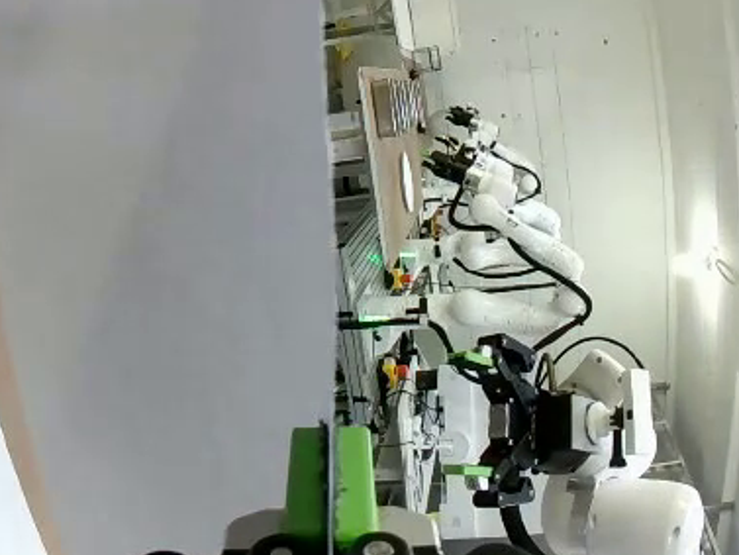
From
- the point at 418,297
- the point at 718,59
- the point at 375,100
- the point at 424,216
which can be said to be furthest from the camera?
the point at 718,59

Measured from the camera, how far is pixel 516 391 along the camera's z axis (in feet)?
2.028

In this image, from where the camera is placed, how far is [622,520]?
0.647 meters

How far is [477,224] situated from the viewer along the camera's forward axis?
2.249m

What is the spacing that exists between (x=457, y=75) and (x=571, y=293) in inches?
105.42

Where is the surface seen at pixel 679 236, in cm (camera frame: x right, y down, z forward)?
(221.4, -27.2, 472.7)

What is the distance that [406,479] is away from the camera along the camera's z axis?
7.961 feet

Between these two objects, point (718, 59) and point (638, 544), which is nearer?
point (638, 544)

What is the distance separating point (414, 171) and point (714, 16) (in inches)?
86.96

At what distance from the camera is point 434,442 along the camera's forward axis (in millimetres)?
2506

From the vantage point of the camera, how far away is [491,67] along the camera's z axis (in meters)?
4.526

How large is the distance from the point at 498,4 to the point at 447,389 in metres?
2.956

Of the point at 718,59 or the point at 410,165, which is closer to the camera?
the point at 410,165

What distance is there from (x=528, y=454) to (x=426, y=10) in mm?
4110

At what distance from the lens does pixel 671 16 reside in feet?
13.292

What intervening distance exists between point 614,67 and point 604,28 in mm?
272

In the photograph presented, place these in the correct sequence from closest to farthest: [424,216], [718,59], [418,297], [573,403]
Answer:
[573,403], [418,297], [424,216], [718,59]

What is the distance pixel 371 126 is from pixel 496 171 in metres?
0.580

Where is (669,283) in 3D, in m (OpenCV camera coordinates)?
(2.230, 0.059, 4.949)

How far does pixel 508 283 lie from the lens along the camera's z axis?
2.547 metres

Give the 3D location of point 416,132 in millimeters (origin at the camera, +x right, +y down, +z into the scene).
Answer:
(187, -557, 2694)

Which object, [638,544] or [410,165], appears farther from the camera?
[410,165]

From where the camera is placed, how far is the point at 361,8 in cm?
394.3
